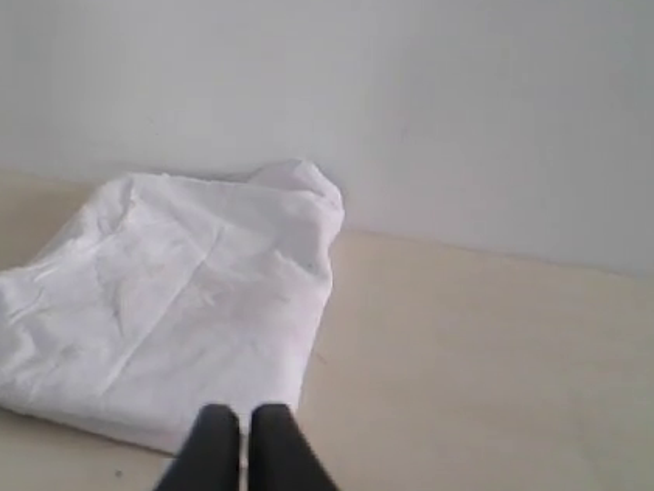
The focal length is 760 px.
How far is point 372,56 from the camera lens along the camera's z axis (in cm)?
60.8

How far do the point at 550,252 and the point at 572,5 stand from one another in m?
0.21

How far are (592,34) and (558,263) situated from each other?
19.7 centimetres

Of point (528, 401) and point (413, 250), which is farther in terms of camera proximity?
point (413, 250)

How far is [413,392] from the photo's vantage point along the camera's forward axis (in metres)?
0.48

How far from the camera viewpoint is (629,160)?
623mm

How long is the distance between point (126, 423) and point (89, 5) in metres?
0.38

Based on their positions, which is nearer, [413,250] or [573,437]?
[573,437]

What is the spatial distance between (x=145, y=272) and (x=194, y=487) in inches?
17.55

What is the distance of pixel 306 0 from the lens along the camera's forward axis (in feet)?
1.94

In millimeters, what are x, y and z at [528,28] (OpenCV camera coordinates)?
(146, -158, 578)

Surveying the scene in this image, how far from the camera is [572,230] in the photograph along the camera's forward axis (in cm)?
66.3

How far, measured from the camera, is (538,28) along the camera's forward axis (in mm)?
577

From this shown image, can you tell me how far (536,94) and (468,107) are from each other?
0.05 m

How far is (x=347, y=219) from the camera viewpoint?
69.1cm

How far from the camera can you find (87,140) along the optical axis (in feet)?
2.26

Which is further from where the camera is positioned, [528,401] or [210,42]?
[210,42]

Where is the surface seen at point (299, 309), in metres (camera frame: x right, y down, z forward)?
(-0.018, 0.042, 0.495)

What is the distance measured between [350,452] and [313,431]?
0.03m

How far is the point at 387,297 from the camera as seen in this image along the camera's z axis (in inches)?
23.23

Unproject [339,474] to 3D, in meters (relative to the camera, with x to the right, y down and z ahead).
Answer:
(0.006, 0.122, 0.409)
